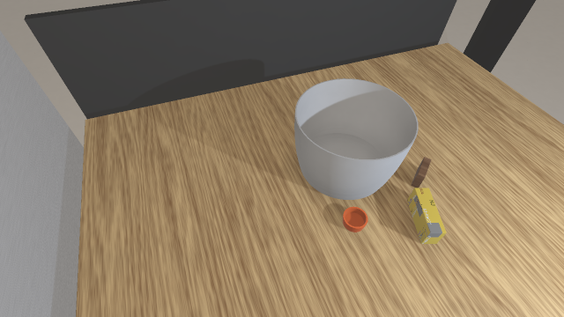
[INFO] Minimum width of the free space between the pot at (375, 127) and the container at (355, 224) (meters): 0.021 m
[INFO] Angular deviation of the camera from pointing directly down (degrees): 40 degrees
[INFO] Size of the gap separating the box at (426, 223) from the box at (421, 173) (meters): 0.027 m
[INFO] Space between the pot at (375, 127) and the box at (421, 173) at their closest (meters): 0.042 m
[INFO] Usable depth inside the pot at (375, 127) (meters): 0.136 m
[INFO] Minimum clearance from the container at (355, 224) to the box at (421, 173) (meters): 0.132 m
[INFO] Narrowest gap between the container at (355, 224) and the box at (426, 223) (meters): 0.090 m
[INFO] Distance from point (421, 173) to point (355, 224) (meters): 0.166 m
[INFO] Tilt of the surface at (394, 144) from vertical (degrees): 9 degrees
